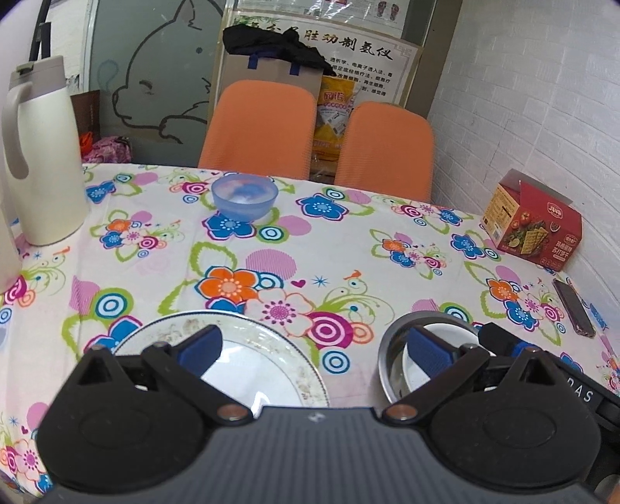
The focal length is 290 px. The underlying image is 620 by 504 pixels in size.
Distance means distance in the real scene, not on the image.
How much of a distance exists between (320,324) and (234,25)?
55.65 inches

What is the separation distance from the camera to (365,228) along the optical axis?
0.480 metres

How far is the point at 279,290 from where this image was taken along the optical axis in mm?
330

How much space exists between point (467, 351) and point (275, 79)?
1246 mm

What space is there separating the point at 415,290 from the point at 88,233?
1.574 feet

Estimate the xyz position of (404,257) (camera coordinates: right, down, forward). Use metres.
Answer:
(0.133, -0.001, 0.440)

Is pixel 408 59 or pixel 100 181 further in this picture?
pixel 408 59

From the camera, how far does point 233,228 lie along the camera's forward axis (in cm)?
40.6

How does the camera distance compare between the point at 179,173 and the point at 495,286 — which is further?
the point at 179,173

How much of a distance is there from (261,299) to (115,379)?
252 mm

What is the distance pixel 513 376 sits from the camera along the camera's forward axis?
0.218 feet

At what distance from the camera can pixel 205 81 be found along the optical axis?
1.191 m

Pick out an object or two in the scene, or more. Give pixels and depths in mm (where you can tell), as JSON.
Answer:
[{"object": "dark phone", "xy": [574, 308]}, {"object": "floral tablecloth", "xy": [349, 248], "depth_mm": 426}, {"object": "patterned plate", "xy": [267, 361], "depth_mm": 230}, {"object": "metal bowl", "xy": [391, 353], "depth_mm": 241}, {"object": "blue plastic bowl", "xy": [244, 196]}, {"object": "cream jug", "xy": [43, 155]}]

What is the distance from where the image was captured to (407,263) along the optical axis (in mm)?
429

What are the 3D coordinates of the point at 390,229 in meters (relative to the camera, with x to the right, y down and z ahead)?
(0.124, -0.050, 0.498)

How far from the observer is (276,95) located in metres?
0.848

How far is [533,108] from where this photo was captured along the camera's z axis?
639mm

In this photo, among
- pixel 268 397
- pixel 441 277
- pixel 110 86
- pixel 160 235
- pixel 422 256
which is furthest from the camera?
pixel 110 86
